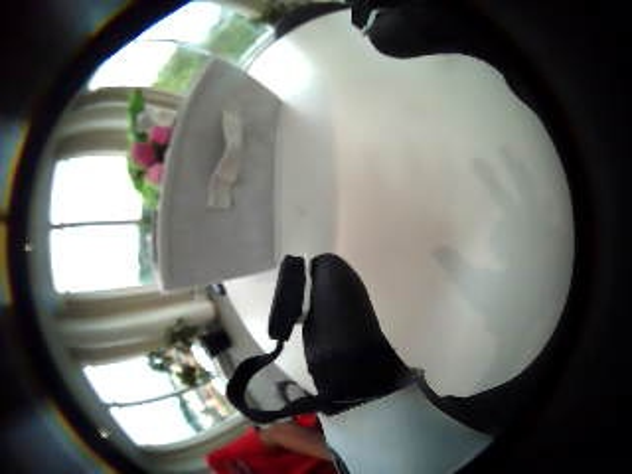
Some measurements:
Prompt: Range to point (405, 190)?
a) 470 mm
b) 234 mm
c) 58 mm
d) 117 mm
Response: d

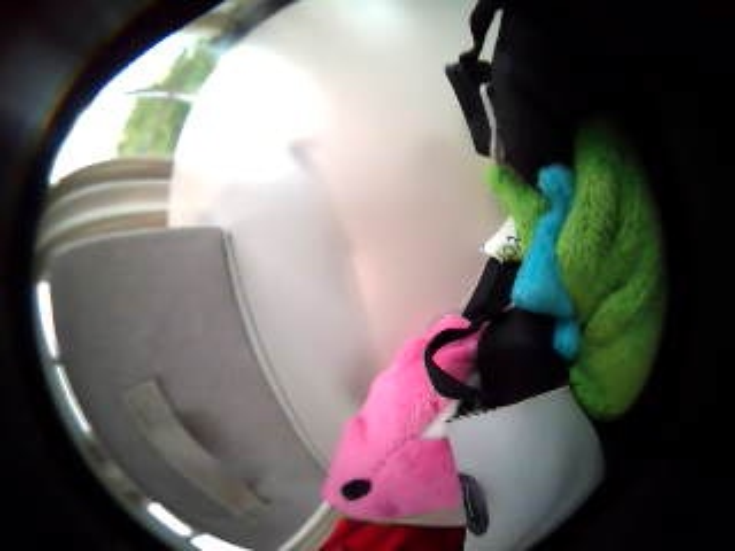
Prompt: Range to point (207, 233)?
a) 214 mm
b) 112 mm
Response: b

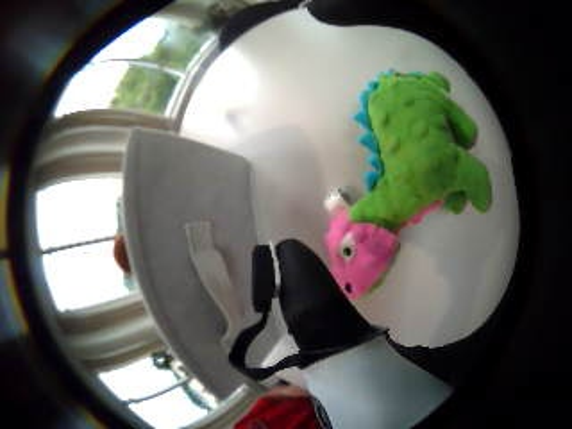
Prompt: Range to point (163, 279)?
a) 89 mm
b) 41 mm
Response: a

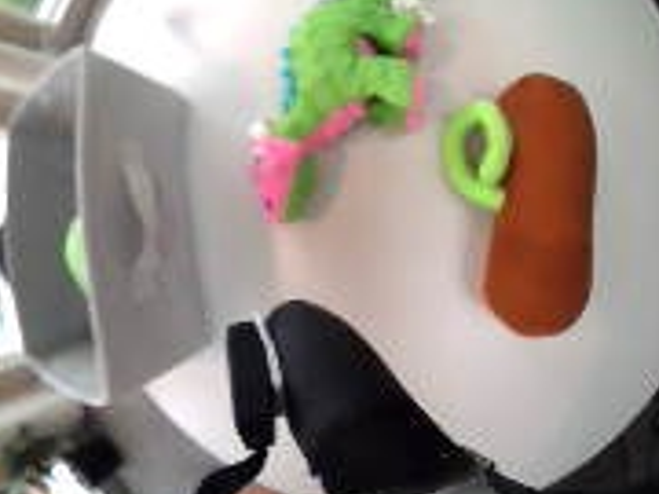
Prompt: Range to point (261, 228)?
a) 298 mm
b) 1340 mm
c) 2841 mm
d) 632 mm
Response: a

